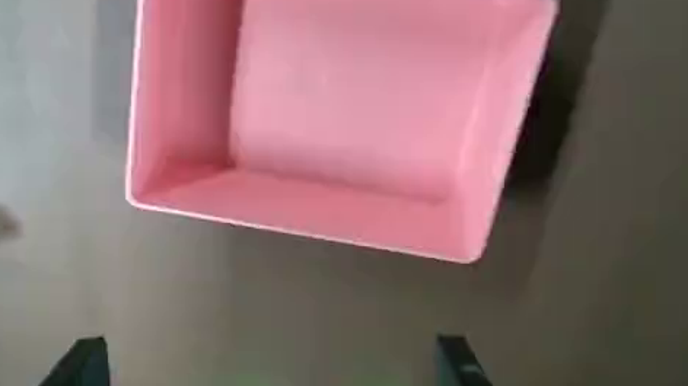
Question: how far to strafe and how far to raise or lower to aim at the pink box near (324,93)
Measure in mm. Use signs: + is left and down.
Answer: -23, -56

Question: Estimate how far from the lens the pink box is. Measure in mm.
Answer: 562

